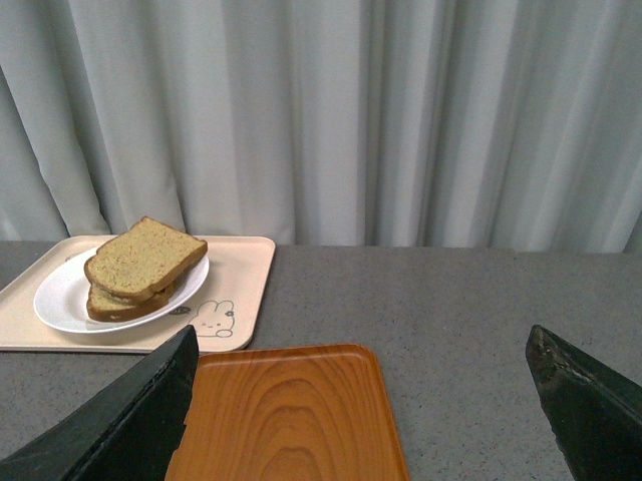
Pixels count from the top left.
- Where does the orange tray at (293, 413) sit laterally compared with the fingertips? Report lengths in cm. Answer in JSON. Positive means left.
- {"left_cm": 3.7}
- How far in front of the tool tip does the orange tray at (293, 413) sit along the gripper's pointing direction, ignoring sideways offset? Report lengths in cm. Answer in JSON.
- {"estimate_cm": 19.0}
